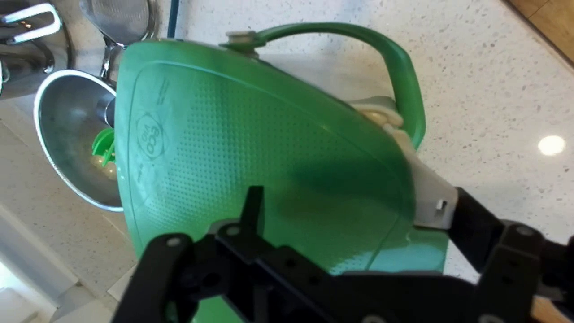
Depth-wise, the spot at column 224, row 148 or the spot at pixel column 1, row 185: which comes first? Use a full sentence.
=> From the camera's viewpoint, the closer of the spot at column 224, row 148 and the spot at pixel column 1, row 185 is the spot at column 224, row 148.
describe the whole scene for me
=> The view looks down on a pale speckled counter, with black gripper fingers at the bottom edge. A big green plastic item with a textured surface and a curved handle fills the middle. To the left are a metal bowl with something green in it, a mesh strainer and some other metal kitchen items.
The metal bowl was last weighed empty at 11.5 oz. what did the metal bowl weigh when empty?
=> 11.5 oz
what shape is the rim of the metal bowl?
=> Round
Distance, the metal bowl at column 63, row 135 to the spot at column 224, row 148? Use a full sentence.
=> Taking depth into account, the metal bowl at column 63, row 135 and the spot at column 224, row 148 are 0.438 metres apart.
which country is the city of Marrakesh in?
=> Marrakesh is in Morocco.
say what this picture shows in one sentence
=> A black gripper is up against a green plastic item with a looped handle on a speckled light countertop, next to a metal bowl.
